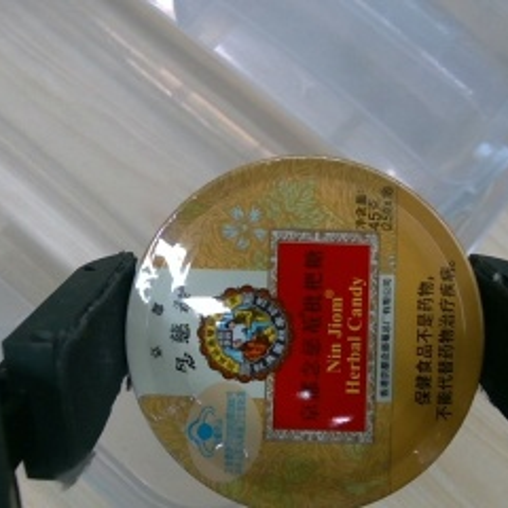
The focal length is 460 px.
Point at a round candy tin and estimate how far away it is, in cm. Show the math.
Position in the image: (305, 339)
Opposite edges: (128, 331), (481, 331)
Size in pixels = 481 - 128 = 353 px
Real size ≈ 6.0 cm
Distance = focal length · real size / size in pixels = 460 · 6.0 / 353 = 7.8 cm
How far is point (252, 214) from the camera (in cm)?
7.7
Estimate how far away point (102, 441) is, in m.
0.23
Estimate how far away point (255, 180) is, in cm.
7.8
